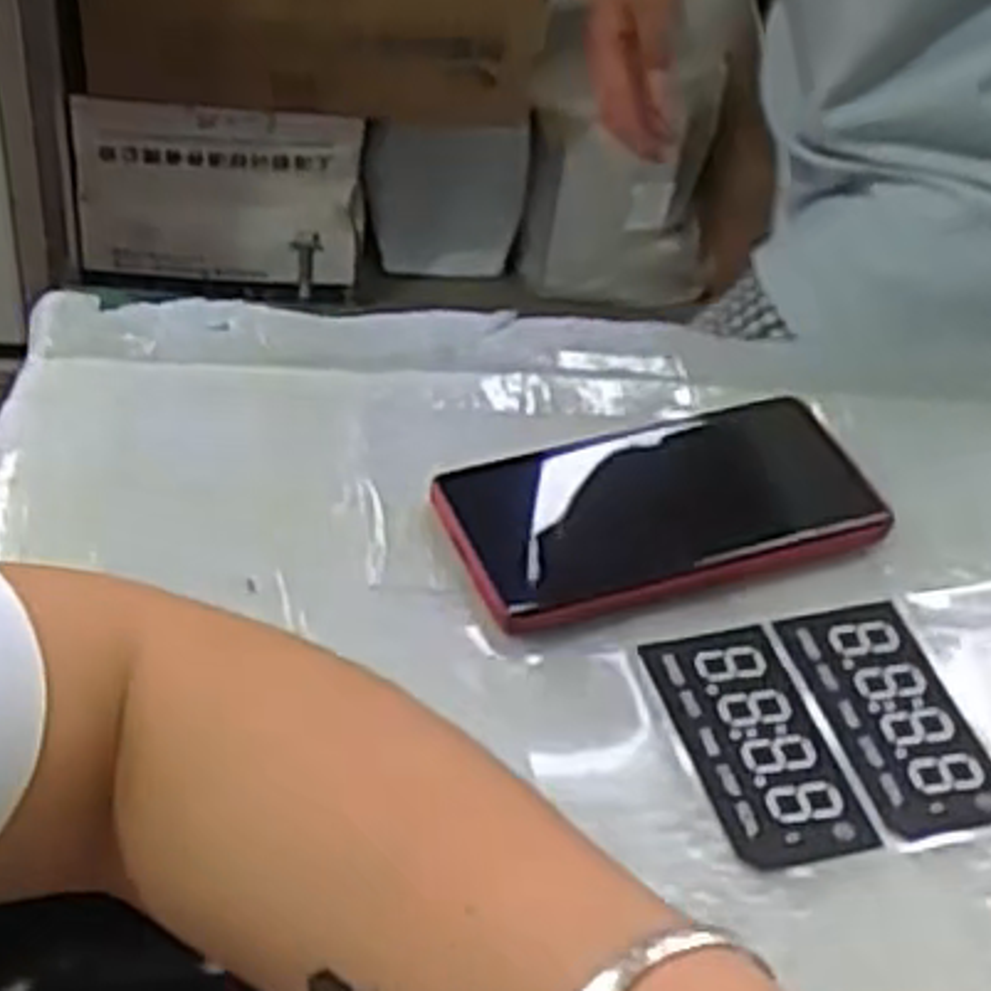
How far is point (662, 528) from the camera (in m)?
0.567
